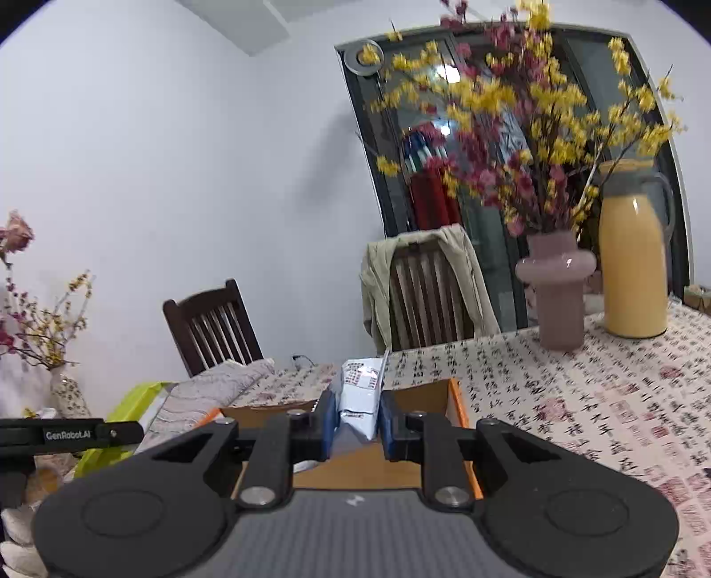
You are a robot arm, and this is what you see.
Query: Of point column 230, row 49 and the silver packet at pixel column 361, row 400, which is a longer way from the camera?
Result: Point column 230, row 49.
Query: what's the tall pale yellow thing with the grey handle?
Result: a jug or pitcher
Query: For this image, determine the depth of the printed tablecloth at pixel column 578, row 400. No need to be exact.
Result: 345 millimeters.
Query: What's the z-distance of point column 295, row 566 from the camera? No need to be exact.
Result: 39 millimeters.
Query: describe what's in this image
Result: A gripper holds a silver and white packet in front of an open box on a table with a floral cloth, with vases of flowers, a yellow jug and dark wooden chairs around it.
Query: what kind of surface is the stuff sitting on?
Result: a table with a floral print cloth
